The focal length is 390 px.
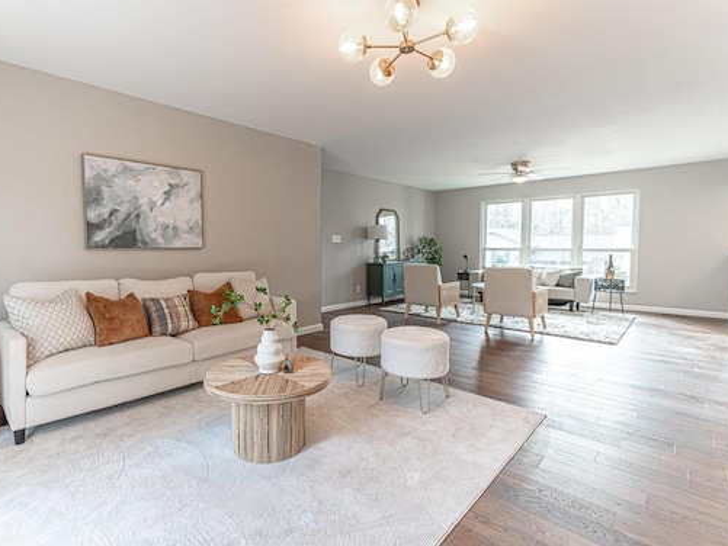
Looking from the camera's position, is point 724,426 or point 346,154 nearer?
point 724,426

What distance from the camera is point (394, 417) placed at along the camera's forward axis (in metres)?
2.75

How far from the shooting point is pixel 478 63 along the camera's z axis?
9.52 feet

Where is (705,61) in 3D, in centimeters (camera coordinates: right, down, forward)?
(245, -154, 303)

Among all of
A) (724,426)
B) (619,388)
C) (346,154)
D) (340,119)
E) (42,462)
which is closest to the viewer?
(42,462)

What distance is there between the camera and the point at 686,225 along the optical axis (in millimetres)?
6856

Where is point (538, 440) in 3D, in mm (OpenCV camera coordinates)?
(1050, 1026, 2526)

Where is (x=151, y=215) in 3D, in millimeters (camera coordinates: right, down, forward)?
(-2017, -545, 3458)

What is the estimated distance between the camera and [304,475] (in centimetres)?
202

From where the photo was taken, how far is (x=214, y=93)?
329 centimetres

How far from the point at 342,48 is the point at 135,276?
270 centimetres

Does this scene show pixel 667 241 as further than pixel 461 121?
Yes

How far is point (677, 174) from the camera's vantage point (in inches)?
270

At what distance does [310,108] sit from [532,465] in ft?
11.1

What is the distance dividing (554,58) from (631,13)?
57 centimetres

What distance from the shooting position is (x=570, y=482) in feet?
6.90

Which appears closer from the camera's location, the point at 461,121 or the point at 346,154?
the point at 461,121

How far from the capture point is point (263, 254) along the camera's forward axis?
4.56 meters

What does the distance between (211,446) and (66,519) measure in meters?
0.76

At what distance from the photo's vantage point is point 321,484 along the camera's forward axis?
1952 mm

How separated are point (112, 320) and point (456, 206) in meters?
7.91

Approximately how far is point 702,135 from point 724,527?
4955mm

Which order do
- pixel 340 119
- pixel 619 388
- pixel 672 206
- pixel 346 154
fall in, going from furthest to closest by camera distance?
pixel 672 206 → pixel 346 154 → pixel 340 119 → pixel 619 388
